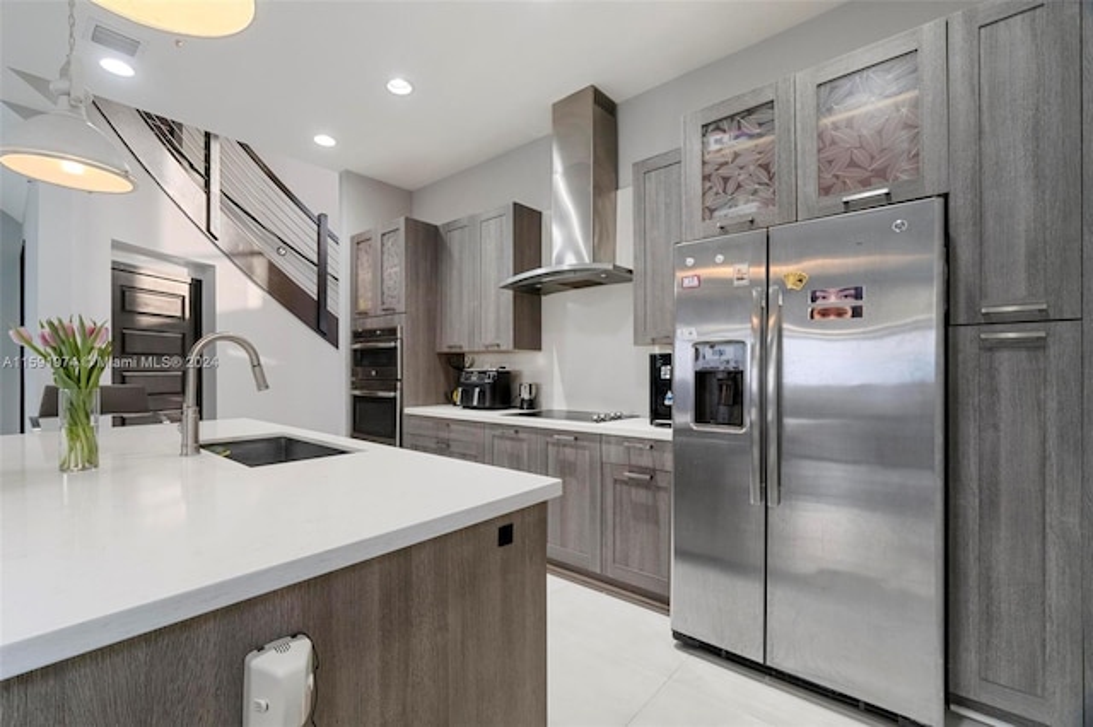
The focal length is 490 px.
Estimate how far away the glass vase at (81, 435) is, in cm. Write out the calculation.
Endpoints: (78, 389), (78, 471)
Physical span: about 22.4 cm
Span in the image = 471 - 389 = 82 px
Depth = focal length * physical span / span in the image = 490 * 22.4 / 82 = 133.9 cm
